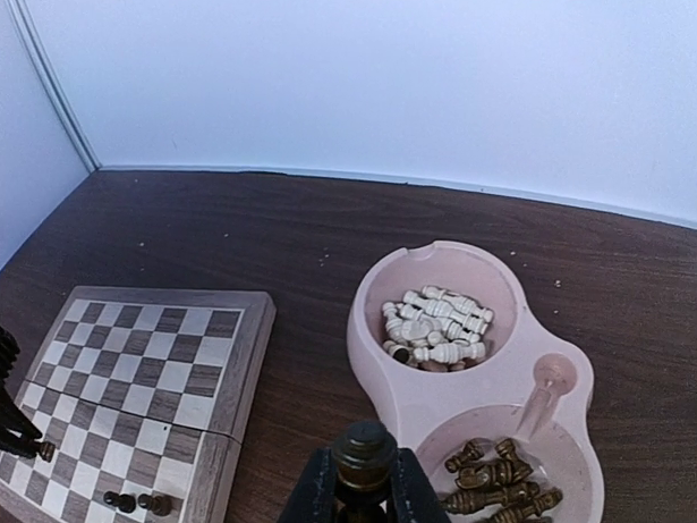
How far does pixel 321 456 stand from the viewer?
0.08 metres

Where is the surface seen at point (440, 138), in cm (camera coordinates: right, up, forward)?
(11.6, 15.6, 46.3)

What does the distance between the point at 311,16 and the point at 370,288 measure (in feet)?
1.10

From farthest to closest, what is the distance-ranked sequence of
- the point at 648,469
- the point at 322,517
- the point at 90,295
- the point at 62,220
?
1. the point at 62,220
2. the point at 90,295
3. the point at 648,469
4. the point at 322,517

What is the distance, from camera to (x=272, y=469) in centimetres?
26.7

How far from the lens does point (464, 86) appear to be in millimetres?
403

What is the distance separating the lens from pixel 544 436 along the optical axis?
0.724 ft

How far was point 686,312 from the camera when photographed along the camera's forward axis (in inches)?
11.34

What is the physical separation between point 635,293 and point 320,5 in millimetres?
474

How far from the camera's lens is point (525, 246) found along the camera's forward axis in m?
0.39

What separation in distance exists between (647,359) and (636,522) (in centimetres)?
14.9

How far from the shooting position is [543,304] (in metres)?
0.33

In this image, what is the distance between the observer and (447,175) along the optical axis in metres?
0.50

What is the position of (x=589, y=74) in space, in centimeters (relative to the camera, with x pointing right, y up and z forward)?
(26.4, 20.6, 33.0)

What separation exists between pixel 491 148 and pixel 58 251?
0.69m

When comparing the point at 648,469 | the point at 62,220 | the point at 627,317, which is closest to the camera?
the point at 648,469

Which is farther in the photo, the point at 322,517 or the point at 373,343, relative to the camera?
the point at 373,343

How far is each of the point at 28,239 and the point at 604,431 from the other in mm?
923

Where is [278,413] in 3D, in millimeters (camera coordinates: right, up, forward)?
(-59, -126, 301)

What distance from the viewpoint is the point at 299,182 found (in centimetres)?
53.1

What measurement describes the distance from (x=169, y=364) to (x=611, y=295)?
432 millimetres

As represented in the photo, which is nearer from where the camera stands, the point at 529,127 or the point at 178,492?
the point at 178,492

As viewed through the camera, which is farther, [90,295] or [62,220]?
[62,220]
